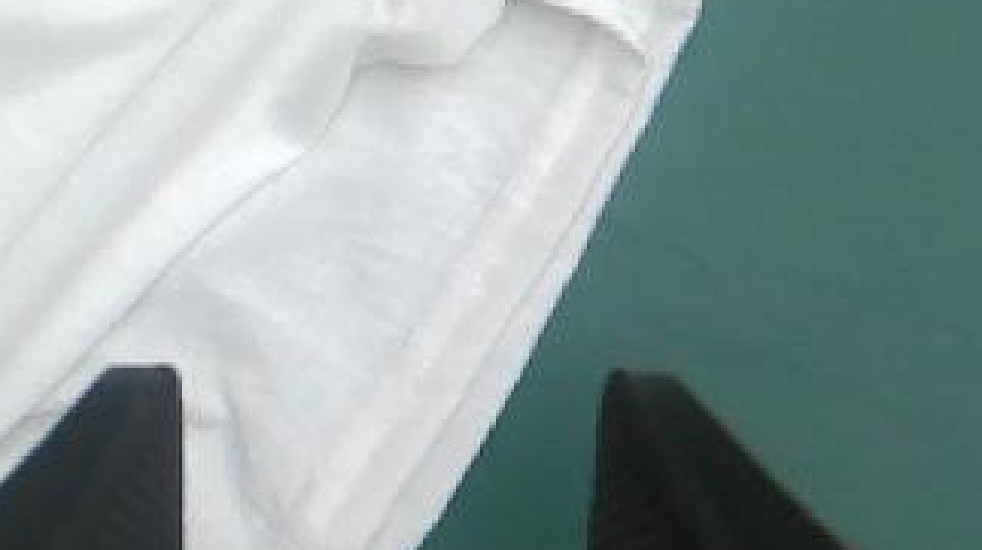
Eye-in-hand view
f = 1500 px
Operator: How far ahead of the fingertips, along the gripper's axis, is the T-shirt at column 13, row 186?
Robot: 21.7 cm.
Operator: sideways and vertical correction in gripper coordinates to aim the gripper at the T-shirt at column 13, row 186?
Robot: Left: 8.5 cm, down: 7.4 cm.
